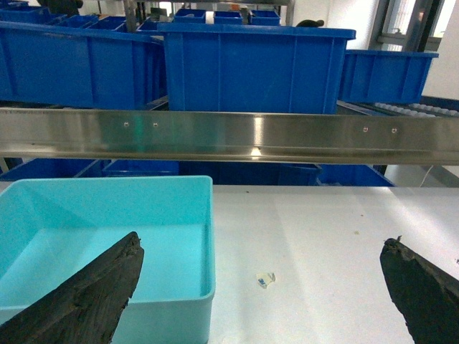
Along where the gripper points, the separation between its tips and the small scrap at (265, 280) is 0.211 meters.
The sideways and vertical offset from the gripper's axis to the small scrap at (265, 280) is 0.031 meters right and 0.274 meters down.
